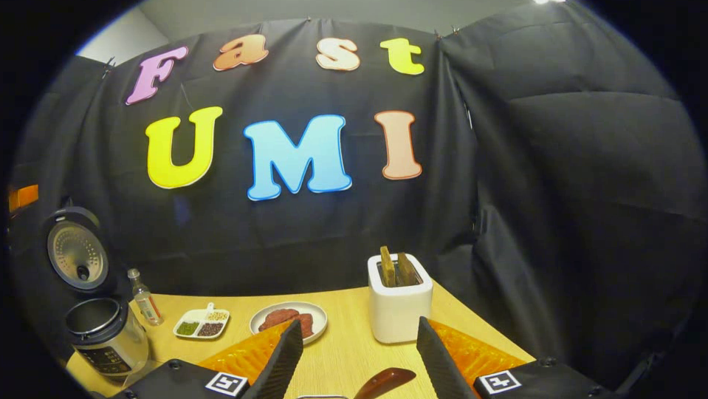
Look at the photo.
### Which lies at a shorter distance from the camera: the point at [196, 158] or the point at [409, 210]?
Closer: the point at [196, 158]

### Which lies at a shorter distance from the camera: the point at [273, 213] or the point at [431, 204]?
Closer: the point at [273, 213]

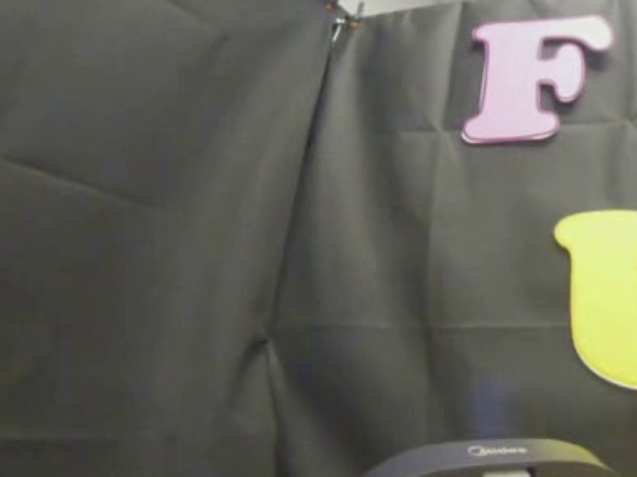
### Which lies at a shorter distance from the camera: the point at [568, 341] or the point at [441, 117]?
Closer: the point at [568, 341]

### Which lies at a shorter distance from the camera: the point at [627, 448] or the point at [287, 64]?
Closer: the point at [627, 448]

